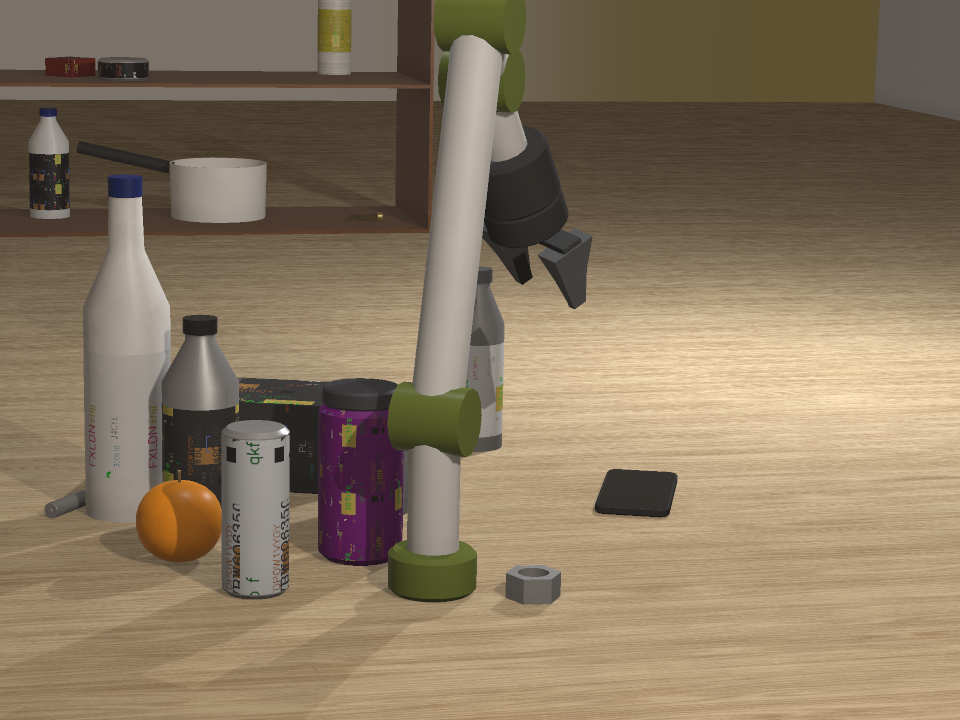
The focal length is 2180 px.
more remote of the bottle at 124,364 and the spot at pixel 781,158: The spot at pixel 781,158
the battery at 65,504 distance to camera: 1.93 m
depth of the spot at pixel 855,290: 3.24 m
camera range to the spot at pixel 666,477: 2.08 m
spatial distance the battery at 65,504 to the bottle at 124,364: 0.14 m
